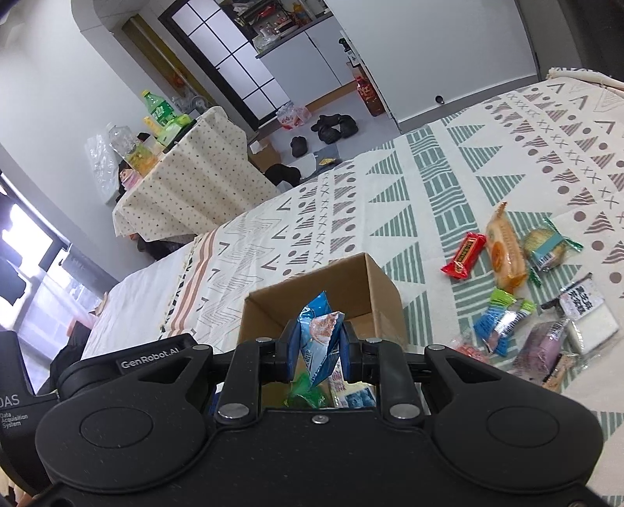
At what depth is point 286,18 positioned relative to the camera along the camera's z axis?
1999 millimetres

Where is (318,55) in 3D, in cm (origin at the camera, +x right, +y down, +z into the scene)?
(-1.6, -170.4, 203.8)

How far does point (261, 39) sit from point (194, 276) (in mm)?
2500

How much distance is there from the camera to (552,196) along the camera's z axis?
267 mm

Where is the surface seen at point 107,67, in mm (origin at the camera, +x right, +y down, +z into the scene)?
(-1206, -1073, 1048)

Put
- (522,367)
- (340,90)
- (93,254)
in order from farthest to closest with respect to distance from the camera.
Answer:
(340,90) > (93,254) > (522,367)

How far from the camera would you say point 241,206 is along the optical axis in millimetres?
889

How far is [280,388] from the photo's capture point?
284 millimetres

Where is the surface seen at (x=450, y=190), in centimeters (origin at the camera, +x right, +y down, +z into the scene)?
(18.7, -9.4, 38.1)

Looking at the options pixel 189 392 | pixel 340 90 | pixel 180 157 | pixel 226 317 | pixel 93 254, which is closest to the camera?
pixel 189 392

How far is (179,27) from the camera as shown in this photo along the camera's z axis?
209.7 centimetres

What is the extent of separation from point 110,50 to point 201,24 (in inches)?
61.45

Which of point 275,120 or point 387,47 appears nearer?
point 387,47

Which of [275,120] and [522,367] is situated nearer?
[522,367]

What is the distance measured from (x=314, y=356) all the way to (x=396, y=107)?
1.550 metres

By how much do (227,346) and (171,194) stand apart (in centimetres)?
56.8

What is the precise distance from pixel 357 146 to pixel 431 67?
2.042ft

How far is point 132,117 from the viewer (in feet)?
4.260

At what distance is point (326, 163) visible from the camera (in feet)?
5.288

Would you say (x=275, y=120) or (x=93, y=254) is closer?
(x=93, y=254)

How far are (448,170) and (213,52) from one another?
3.128 m

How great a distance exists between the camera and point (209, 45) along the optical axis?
2.304m

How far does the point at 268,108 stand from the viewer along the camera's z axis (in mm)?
2915
